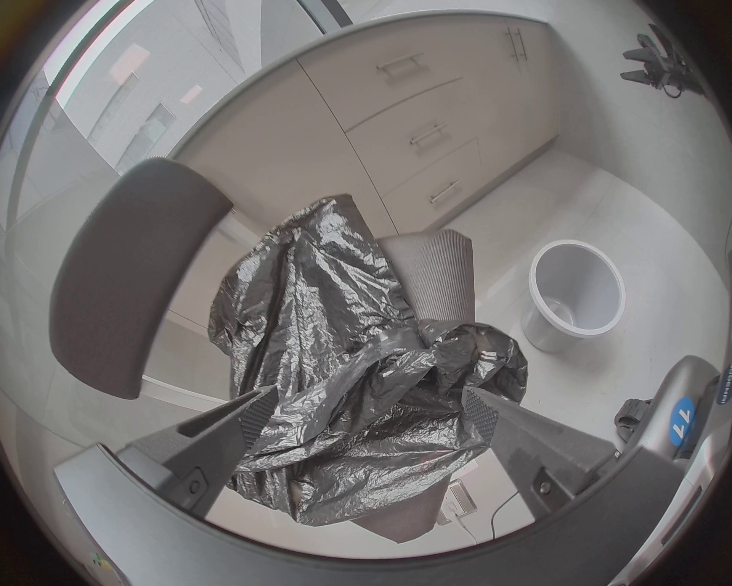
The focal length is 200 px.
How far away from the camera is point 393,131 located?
446 mm

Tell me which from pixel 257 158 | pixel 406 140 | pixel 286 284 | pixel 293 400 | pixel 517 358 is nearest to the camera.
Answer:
pixel 517 358

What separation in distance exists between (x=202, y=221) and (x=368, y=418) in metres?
0.377

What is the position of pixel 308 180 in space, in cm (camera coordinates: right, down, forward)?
(-14.8, -29.2, 45.6)

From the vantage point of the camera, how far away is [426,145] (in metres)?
0.505

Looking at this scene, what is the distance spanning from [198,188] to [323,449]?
16.64 inches

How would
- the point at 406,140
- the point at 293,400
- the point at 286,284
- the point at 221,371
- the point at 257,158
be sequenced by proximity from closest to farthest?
the point at 293,400 < the point at 286,284 < the point at 257,158 < the point at 406,140 < the point at 221,371

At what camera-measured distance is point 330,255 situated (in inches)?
10.32

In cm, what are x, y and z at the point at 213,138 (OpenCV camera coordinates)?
(-33.3, -33.9, 29.0)

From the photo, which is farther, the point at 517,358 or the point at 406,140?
the point at 406,140

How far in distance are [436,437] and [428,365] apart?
0.084 m

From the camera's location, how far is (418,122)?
447mm

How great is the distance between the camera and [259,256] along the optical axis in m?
0.281

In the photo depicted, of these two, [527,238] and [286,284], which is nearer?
[286,284]

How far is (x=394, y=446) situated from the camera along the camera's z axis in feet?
0.504

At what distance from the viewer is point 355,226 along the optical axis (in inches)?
10.72

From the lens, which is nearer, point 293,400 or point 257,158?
point 293,400

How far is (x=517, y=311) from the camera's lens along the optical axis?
1.750 feet

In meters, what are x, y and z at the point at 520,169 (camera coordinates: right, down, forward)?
(0.851, -0.680, 0.791)

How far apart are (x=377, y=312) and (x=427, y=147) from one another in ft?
1.926

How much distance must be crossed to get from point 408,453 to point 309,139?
594 mm

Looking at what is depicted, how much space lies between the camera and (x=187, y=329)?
538mm

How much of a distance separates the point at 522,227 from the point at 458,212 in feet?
0.990
